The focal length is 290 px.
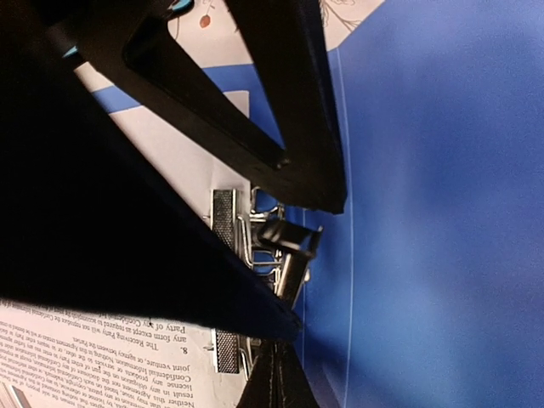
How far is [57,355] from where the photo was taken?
0.100 m

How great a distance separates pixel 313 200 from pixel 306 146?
0.71 inches

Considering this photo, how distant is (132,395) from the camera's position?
0.304ft

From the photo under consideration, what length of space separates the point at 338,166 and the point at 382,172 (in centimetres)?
2.5

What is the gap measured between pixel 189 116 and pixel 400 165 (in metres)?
0.054

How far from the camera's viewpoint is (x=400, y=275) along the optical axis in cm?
6.8

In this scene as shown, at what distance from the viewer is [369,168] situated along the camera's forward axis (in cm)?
8.1

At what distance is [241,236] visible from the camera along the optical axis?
9.3cm

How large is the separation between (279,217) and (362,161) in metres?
0.032

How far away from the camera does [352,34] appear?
3.42 inches

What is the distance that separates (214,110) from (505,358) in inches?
3.23

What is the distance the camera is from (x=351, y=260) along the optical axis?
0.281ft

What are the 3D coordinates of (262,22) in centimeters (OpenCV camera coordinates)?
(-0.2, -2.7, 3.7)

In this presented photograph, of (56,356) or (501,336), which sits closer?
(501,336)

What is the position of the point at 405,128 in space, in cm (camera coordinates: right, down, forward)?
(3.4, -1.9, 6.9)

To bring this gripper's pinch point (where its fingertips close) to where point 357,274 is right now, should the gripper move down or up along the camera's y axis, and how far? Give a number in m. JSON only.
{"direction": "up", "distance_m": 0.031}

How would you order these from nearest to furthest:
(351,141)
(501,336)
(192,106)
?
1. (501,336)
2. (192,106)
3. (351,141)

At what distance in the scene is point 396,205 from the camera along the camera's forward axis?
71 millimetres

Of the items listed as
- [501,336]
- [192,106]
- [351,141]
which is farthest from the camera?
[351,141]

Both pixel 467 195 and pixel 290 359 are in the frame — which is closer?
pixel 467 195

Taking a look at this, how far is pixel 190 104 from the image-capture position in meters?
0.061

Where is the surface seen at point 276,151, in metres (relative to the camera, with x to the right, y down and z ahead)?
(0.001, -0.012, 0.068)

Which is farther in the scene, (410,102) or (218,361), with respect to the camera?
(218,361)

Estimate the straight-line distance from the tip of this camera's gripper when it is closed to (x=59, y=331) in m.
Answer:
0.103

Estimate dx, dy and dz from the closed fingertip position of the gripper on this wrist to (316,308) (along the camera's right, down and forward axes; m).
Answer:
(0.013, -0.016, 0.001)

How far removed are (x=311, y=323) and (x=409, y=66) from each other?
0.087 meters

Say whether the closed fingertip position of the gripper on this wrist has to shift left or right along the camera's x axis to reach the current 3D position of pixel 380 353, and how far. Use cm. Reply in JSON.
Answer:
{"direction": "right", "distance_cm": 2.9}
